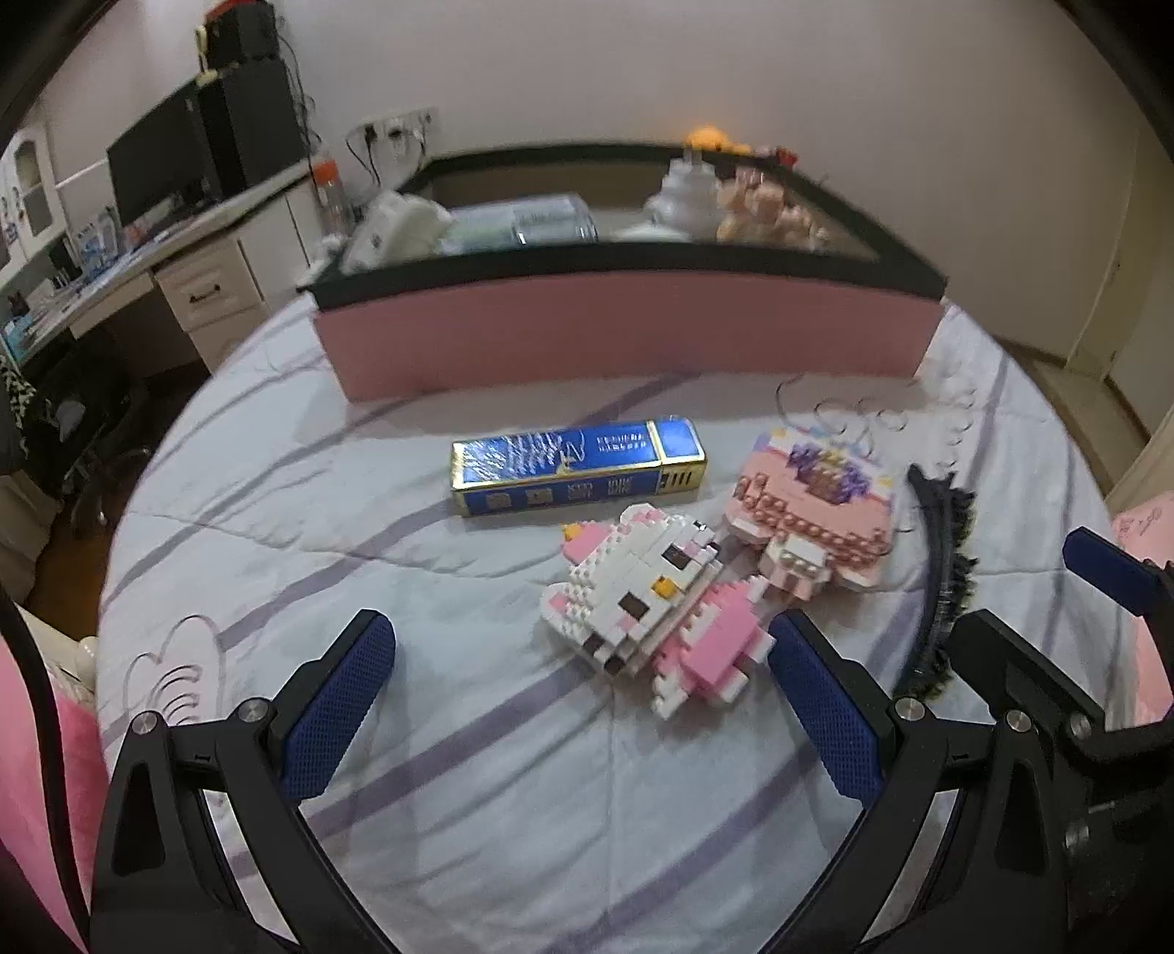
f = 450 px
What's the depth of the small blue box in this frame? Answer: around 13.2 centimeters
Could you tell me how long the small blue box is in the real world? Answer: around 7.5 centimeters
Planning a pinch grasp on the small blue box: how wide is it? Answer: around 2.3 centimeters
